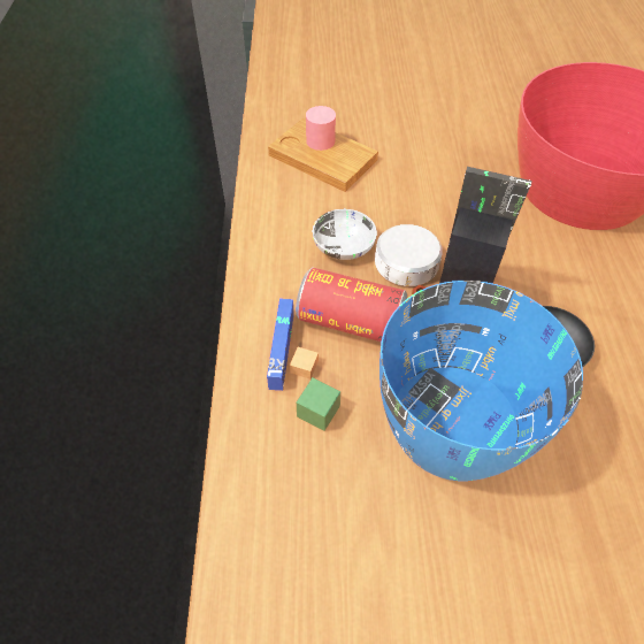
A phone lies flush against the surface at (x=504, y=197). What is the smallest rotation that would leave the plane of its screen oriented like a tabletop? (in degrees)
approximately 74°
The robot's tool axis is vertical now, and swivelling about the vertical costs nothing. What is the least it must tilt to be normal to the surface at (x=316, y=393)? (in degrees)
approximately 0°
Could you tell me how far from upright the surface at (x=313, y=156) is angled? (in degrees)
approximately 90°
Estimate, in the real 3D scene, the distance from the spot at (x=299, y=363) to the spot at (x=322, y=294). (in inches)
approximately 3.3 inches
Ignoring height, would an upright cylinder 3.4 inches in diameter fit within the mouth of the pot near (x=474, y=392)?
yes
